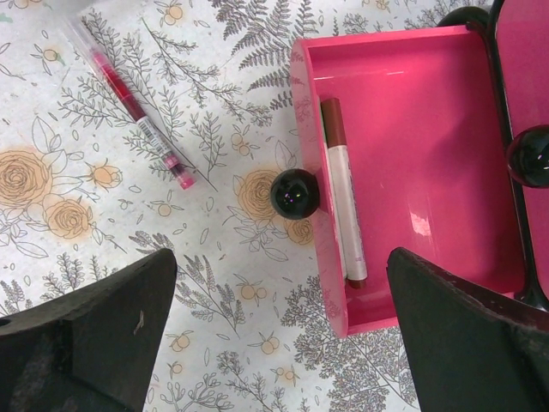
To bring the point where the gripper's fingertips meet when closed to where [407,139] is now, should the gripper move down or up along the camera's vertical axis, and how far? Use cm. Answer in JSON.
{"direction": "up", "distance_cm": 6.5}

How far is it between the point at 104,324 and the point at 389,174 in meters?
0.20

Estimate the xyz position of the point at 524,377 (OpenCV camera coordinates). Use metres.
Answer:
(0.044, 0.030, 0.063)

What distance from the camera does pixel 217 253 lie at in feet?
0.94

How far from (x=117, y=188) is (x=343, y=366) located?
0.23 m

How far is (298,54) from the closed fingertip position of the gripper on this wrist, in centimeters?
12.6

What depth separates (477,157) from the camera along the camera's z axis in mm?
254

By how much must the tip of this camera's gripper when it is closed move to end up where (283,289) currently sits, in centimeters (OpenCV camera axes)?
(0.5, 4.7, 14.9)

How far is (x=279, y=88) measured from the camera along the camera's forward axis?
30.1 cm

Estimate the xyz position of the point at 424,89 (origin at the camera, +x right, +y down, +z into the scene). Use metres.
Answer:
(0.102, -0.079, 0.250)

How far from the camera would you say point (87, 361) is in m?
0.08

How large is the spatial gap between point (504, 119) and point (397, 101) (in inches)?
2.63

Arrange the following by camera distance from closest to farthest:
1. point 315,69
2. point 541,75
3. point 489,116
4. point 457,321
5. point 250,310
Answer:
point 457,321
point 541,75
point 315,69
point 489,116
point 250,310

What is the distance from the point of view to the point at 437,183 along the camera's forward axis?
0.826ft

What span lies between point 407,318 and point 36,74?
0.918 ft

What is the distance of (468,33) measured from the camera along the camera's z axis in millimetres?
221

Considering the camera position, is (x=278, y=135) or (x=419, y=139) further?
(x=278, y=135)

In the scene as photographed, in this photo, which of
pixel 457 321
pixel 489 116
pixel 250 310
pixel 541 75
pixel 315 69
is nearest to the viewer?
pixel 457 321

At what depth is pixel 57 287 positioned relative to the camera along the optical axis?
0.26 m

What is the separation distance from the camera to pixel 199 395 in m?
0.28

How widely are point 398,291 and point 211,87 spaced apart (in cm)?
21.8

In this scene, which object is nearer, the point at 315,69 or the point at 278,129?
the point at 315,69

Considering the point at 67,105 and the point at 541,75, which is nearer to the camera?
the point at 541,75

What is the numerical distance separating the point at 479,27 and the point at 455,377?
20.6cm

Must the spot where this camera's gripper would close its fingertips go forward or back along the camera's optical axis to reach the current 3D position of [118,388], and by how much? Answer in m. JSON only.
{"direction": "back", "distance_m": 0.051}

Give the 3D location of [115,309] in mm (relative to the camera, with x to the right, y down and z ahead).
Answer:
(-41, 27, 97)

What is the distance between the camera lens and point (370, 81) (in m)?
0.24
